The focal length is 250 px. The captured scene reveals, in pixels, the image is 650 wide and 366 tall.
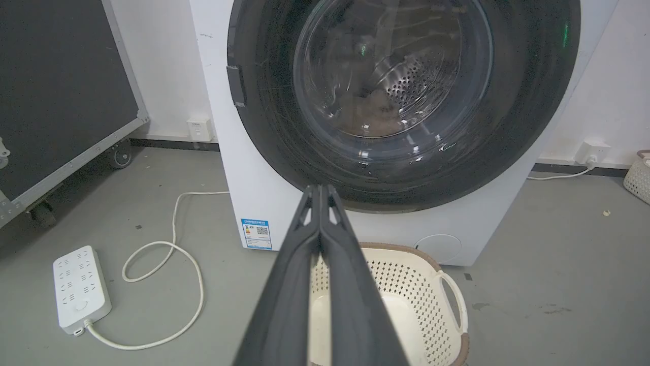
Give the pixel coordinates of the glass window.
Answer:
(396,66)

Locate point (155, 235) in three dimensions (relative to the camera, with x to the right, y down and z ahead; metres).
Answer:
(-0.521, 0.179, 0.751)

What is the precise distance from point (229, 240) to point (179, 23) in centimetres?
79.9

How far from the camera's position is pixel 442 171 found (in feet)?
1.444

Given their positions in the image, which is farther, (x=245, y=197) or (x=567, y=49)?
(x=245, y=197)

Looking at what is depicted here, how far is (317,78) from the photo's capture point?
43.2 centimetres

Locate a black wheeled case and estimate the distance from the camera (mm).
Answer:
[61,92], 709 mm

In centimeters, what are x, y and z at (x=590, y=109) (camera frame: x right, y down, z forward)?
(103.7, -26.5, 90.5)

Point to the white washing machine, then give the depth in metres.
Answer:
(239,204), 0.580 metres

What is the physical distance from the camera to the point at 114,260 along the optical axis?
2.215 feet

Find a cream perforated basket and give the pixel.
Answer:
(447,284)

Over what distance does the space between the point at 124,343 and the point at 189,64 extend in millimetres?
927

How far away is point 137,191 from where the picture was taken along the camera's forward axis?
0.930 metres

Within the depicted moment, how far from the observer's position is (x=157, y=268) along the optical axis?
25.81 inches

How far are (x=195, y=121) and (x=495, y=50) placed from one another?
3.591ft

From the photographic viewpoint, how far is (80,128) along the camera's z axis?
0.786 metres

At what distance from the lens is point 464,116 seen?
1.390ft

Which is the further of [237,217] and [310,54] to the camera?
[237,217]

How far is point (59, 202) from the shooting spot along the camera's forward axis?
86.4 centimetres

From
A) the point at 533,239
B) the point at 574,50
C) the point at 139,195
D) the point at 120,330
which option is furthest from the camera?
the point at 139,195

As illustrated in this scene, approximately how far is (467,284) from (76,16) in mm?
1402
